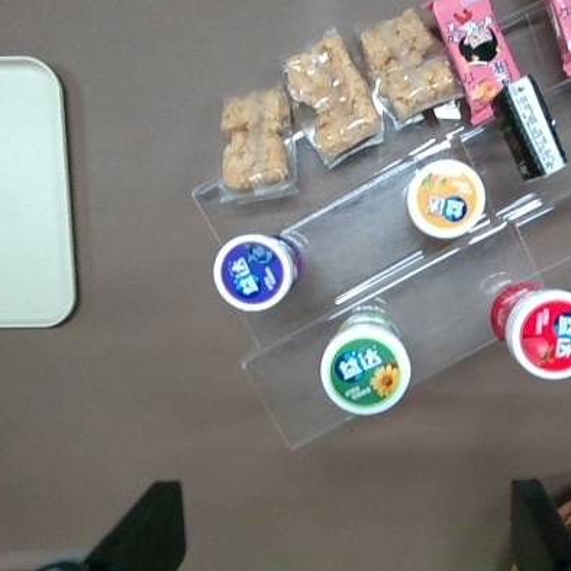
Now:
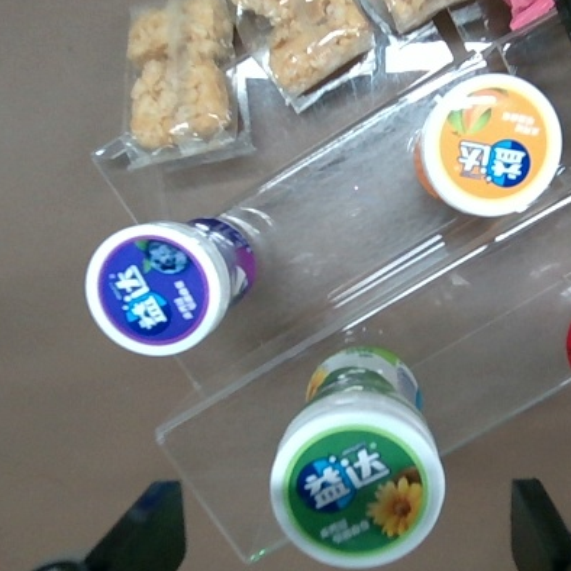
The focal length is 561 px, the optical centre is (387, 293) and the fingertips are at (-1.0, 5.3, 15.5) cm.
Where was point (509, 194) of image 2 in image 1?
[455, 226]
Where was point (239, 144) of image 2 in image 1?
[290, 188]
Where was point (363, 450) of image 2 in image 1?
[369, 349]
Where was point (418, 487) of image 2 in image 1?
[396, 370]
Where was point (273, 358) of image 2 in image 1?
[313, 320]
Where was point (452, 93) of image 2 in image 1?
[425, 171]
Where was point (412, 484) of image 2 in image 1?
[393, 368]
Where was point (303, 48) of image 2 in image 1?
[337, 130]
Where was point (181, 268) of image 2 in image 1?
[269, 260]
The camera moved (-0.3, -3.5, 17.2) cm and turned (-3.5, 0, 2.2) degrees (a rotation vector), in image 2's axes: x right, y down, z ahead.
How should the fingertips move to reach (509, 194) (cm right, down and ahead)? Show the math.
In image 1: (455, 226)
Lens distortion: small
Corrected for the turn = (455, 226) rotated by (3.5, 0, -2.2) degrees = (452, 188)
Parallax in x = 452 − 509 = -57 px
Pixels from centre = 452 − 387 = 65 px
Depth = (focal length × move right − pixels from centre × move ahead) / parallax = (561 × (-0.3) − 65 × 17.2) / (-57) = (-168.3 − 1118) / (-57) = -1286.3 / (-57) = 22.6 cm
Right of the camera = (x − centre x) × depth / focal length = (509 − 387) × 22.6 / 561 = 4.9 cm
Down from the camera = (y − centre y) × depth / focal length = (194 − 293) × 22.6 / 561 = -4.0 cm
Offset = (right, down, depth) − fingertips = (4.9, -4.0, 22.6) − (-1.0, 5.3, 15.5) = (5.9, -9.3, 7.1) cm
Between the fingers? no
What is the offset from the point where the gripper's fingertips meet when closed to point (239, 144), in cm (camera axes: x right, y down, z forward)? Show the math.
In image 1: (290, 188)
Lens distortion: small
Corrected for the turn = (290, 188) rotated by (3.5, 0, -2.2) degrees = (284, 156)
Parallax in x = 284 − 239 = 45 px
Pixels from centre = 284 − 387 = -103 px
Depth = (focal length × move right − pixels from centre × move ahead) / parallax = (561 × (-0.3) − (-103) × 17.2) / 45 = (-168.3 − (-1771.6)) / 45 = 1603.3 / 45 = 35.6 cm
Right of the camera = (x − centre x) × depth / focal length = (239 − 387) × 35.6 / 561 = -9.4 cm
Down from the camera = (y − centre y) × depth / focal length = (144 − 293) × 35.6 / 561 = -9.5 cm
Offset = (right, down, depth) − fingertips = (-9.4, -9.5, 35.6) − (-1.0, 5.3, 15.5) = (-8.4, -14.8, 20.1) cm
Between the fingers? no
